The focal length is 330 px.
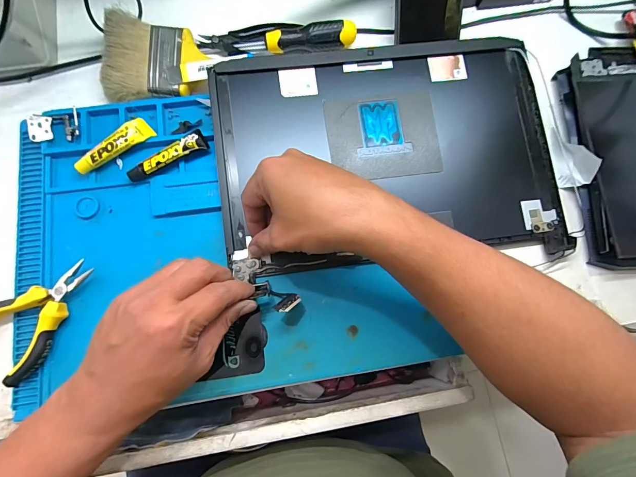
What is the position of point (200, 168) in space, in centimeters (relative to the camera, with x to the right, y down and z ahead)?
(-12.7, -7.4, 35.2)

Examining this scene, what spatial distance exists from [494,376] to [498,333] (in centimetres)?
4.4

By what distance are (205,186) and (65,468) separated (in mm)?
254

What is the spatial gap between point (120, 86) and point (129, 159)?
7.9cm

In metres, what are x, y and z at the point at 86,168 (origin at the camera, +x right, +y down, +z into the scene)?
(-0.237, -0.071, 0.333)

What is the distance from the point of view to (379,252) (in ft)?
0.76

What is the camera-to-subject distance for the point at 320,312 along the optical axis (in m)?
0.33

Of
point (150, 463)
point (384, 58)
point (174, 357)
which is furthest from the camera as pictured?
point (384, 58)

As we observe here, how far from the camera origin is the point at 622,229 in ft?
1.90

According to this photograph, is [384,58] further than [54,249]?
Yes

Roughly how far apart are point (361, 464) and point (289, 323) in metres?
0.16

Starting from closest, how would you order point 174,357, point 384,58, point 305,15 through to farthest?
point 174,357
point 384,58
point 305,15

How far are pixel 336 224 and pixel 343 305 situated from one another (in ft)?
0.41

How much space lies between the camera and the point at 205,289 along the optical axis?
0.25 meters

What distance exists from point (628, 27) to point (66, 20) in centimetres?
70.3

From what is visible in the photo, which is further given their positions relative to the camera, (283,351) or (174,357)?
(283,351)

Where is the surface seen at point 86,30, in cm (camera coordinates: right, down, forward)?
(-28.5, -25.5, 40.7)

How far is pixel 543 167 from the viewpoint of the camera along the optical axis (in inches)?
14.56

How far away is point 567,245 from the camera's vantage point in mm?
350

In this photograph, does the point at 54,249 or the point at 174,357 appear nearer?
the point at 174,357

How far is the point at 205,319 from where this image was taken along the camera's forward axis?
9.35 inches

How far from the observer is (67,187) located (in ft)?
1.11

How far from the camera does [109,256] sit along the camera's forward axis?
0.32m
